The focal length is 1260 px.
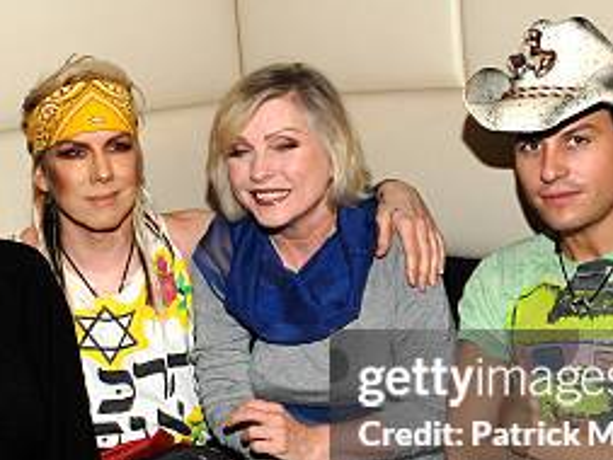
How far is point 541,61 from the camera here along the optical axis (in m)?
2.33

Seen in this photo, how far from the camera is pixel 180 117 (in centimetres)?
321

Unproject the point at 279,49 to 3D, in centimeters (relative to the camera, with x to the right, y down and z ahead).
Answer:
(-7, -48, 335)

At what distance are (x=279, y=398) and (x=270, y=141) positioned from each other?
52 cm

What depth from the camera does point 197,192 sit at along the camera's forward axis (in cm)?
325

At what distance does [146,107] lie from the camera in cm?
320

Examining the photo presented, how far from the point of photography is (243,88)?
258 centimetres

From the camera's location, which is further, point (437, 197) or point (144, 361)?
point (437, 197)

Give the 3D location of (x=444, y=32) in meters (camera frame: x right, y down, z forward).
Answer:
(0.32, -0.45, 2.94)

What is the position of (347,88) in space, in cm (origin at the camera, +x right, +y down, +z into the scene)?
(10, -36, 321)

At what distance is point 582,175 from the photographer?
2.23m

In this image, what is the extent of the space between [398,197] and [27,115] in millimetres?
801

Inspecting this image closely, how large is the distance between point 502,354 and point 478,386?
8 cm

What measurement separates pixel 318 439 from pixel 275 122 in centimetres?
63

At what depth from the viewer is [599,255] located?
232 cm

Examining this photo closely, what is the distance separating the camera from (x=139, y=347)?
256 centimetres

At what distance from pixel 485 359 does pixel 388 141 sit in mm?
845

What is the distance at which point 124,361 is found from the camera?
8.35 ft

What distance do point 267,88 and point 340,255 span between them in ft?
1.20

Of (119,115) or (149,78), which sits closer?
(119,115)
